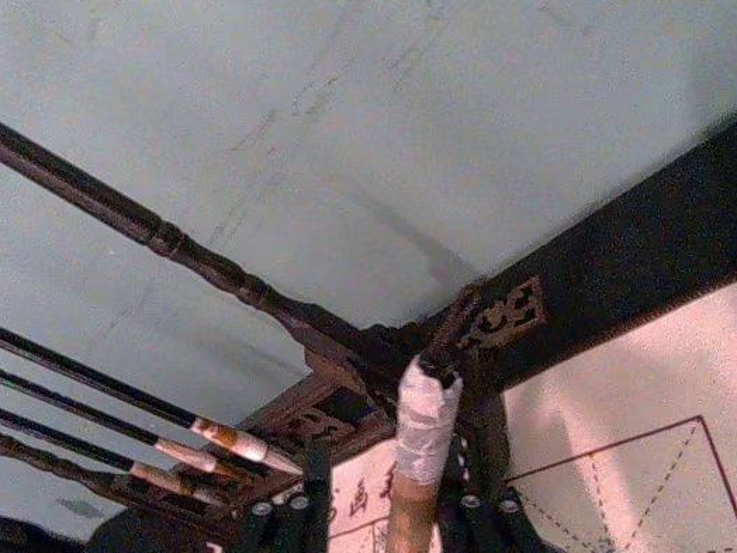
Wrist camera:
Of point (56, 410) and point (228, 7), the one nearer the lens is point (228, 7).
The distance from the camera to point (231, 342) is 48.0 cm.
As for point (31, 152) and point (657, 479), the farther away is point (657, 479).
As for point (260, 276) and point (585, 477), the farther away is point (260, 276).
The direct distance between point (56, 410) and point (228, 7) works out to 50.8 cm.
